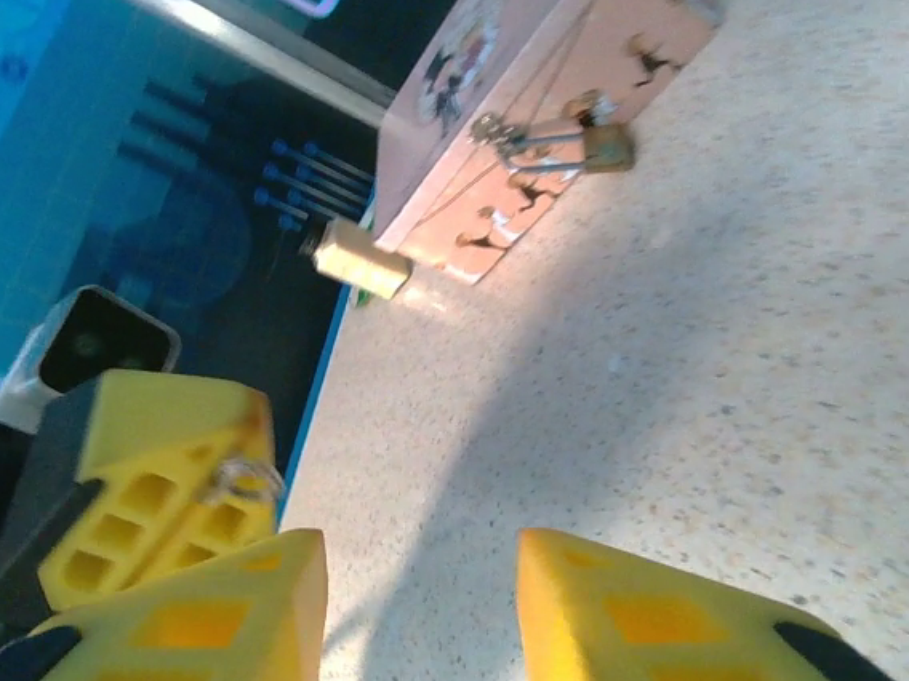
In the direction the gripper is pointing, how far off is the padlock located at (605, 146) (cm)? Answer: 30.5 cm
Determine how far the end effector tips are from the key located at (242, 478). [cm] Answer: 7.1 cm
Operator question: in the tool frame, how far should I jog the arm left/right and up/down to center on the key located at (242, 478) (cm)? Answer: left by 4.2 cm, then down by 2.6 cm
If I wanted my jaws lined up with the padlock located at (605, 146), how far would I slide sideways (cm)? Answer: right by 11.0 cm
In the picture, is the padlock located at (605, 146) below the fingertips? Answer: no
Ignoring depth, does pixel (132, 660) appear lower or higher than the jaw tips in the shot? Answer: lower
